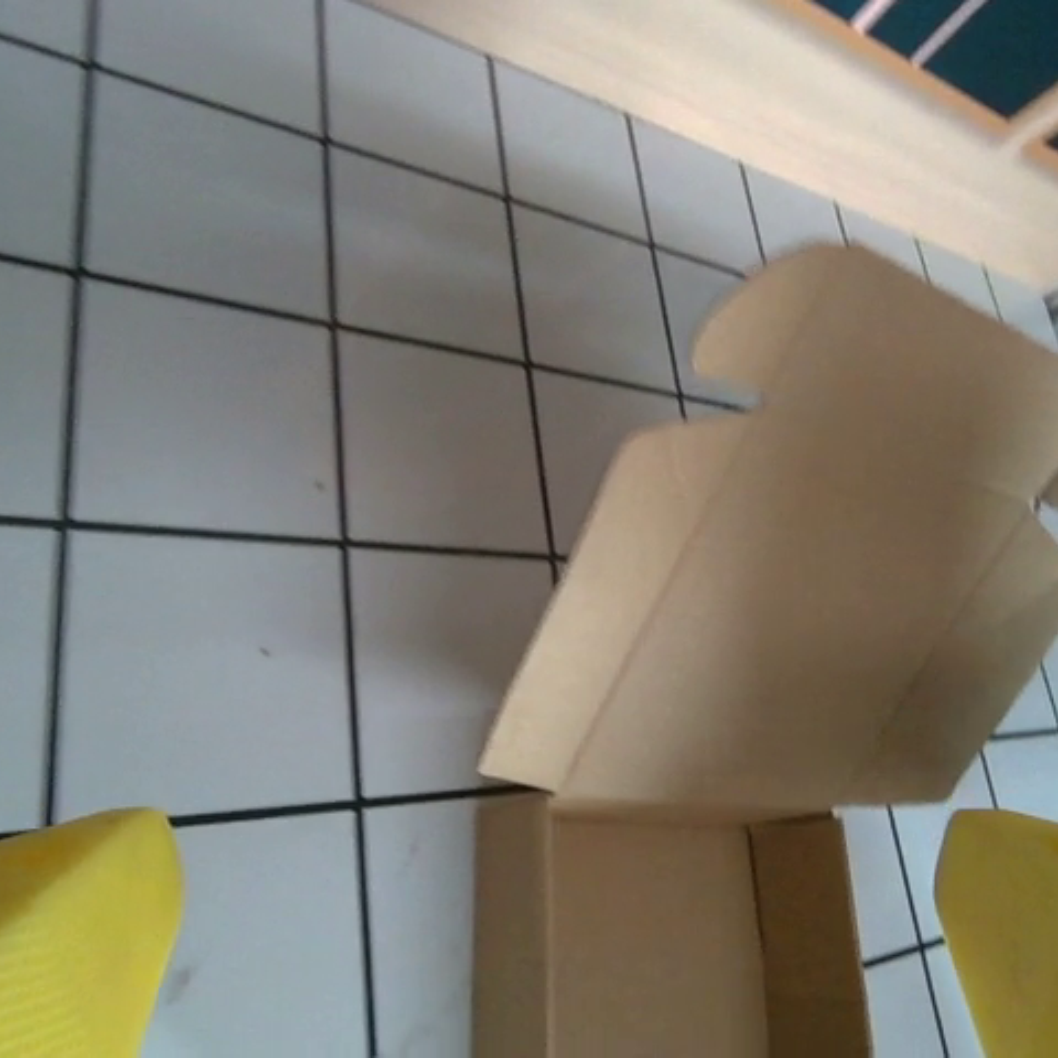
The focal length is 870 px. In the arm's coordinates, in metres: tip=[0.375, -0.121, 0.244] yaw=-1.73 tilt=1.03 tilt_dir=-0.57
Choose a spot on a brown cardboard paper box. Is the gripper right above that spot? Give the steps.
Brown cardboard paper box: at (818, 585)
Spot straight below the gripper: (138, 906)
Offset right in the picture ~ 0.169 m
Offset up in the picture ~ 0.099 m
Picture right, in the arm's axes = (cos(yaw), sin(yaw)) = (cos(-1.73), sin(-1.73)) = (-0.159, -0.987)
Picture up, in the arm's axes = (-sin(yaw), cos(yaw)) = (0.987, -0.159)
Move = offset right * picture right + offset up * picture up = 0.169 * (-0.159, -0.987) + 0.099 * (0.987, -0.159) = (0.071, -0.183) m
Target = tip + move = (0.375, -0.121) + (0.071, -0.183) = (0.446, -0.304) m
Length of the move = sqrt(0.071**2 + (-0.183)**2) = 0.196 m
Lined up (within 0.02 m)? 0.196 >= 0.02, so no
